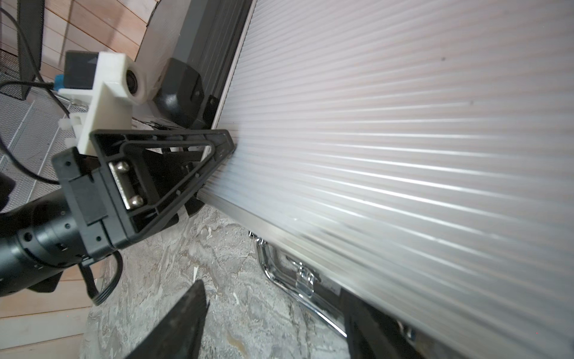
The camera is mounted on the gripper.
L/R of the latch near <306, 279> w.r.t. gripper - right
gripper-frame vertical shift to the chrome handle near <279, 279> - down by 5.8 centimetres
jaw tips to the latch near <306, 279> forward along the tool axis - 4.1 centimetres
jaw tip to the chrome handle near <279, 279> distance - 7.8 centimetres
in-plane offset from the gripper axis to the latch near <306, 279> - right by 2.2 centimetres and down by 4.4 centimetres
